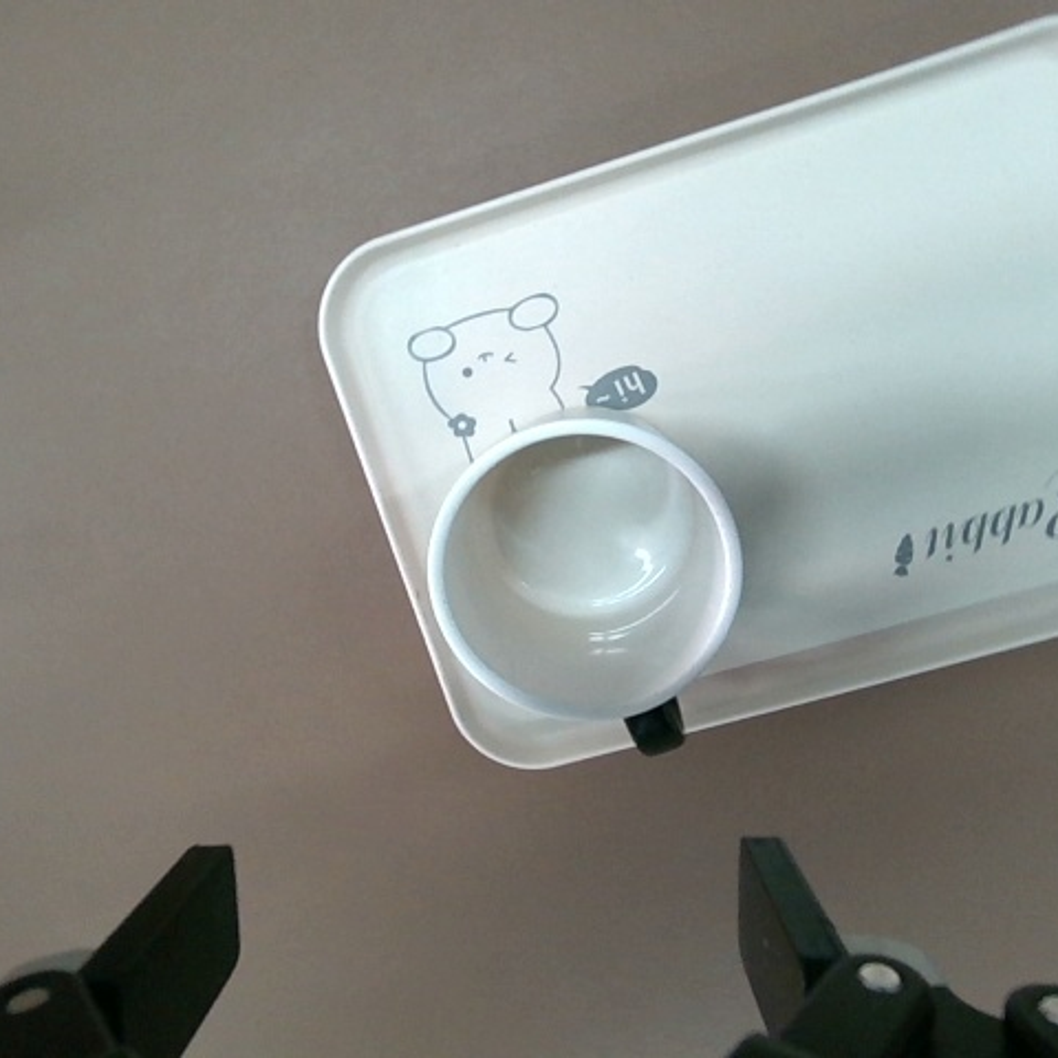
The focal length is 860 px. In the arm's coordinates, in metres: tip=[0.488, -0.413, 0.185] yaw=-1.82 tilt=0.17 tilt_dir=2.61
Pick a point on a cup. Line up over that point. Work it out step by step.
Cup: pixel (587, 549)
Spot straight below the gripper: (543, 576)
Gap right in the picture ~ 0.017 m
Gap up in the picture ~ 0.011 m
Picture right, in the arm's axes = (cos(yaw), sin(yaw)) = (cos(-1.82), sin(-1.82)) = (-0.247, -0.969)
Picture up, in the arm's axes = (-sin(yaw), cos(yaw)) = (0.969, -0.247)
Move = gap right * picture right + gap up * picture up = 0.017 * (-0.247, -0.969) + 0.011 * (0.969, -0.247) = (0.006, -0.019) m
Target = tip + move = (0.488, -0.413) + (0.006, -0.019) = (0.494, -0.432) m
Length of the move = sqrt(0.006**2 + (-0.019)**2) = 0.01992 m
Lined up already (within 0.02 m)? 0.01992 < 0.02, so yes
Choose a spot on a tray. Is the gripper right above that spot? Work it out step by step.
Tray: pixel (889, 292)
Spot straight below the gripper: (543, 576)
Gap right in the picture ~ 0.130 m
Gap up in the picture ~ 0.108 m
Picture right, in the arm's axes = (cos(yaw), sin(yaw)) = (cos(-1.82), sin(-1.82)) = (-0.247, -0.969)
Picture up, in the arm's axes = (-sin(yaw), cos(yaw)) = (0.969, -0.247)
Move = gap right * picture right + gap up * picture up = 0.130 * (-0.247, -0.969) + 0.108 * (0.969, -0.247) = (0.073, -0.153) m
Target = tip + move = (0.488, -0.413) + (0.073, -0.153) = (0.561, -0.566) m
Length of the move = sqrt(0.073**2 + (-0.153)**2) = 0.170 m
Lined up (within 0.02 m)? 0.170 >= 0.02, so no
